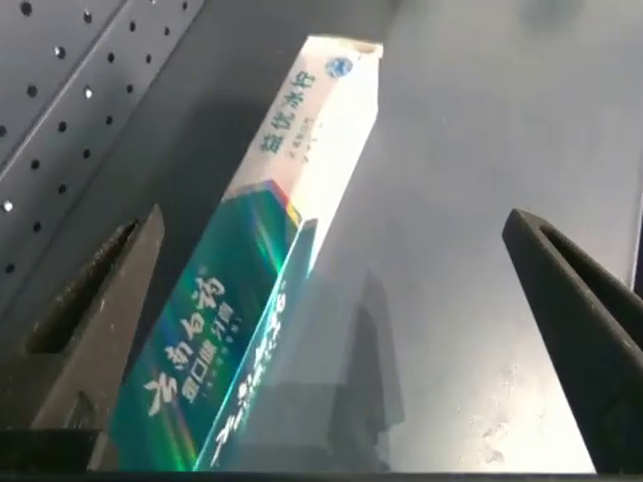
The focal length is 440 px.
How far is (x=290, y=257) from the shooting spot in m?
0.17

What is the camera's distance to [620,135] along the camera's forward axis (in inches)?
9.77

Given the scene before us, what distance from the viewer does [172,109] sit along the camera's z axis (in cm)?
26.7

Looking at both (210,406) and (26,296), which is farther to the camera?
(26,296)

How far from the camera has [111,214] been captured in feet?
0.78

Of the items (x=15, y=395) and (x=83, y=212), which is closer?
(x=15, y=395)

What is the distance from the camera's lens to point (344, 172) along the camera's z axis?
8.83 inches

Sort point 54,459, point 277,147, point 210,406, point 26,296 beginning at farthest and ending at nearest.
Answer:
point 26,296
point 277,147
point 210,406
point 54,459

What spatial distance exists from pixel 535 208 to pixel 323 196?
0.370 ft

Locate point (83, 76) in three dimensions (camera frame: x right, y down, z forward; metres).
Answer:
(-0.124, -0.086, 0.224)

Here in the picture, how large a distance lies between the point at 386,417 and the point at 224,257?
0.318 ft

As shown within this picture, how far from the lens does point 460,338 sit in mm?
204

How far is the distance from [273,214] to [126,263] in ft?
0.27

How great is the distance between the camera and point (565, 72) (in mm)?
268

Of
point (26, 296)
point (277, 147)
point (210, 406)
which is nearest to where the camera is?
point (210, 406)

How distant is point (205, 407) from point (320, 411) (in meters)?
0.06

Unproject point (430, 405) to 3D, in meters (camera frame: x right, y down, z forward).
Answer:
(0.047, 0.071, 0.192)

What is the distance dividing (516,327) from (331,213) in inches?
3.99

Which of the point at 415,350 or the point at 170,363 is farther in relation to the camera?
the point at 415,350

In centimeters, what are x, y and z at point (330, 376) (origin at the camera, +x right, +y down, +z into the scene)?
(0.4, 6.1, 19.6)

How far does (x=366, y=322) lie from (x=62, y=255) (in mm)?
165

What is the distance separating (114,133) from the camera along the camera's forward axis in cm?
25.6

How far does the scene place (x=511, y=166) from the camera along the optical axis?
0.793 ft
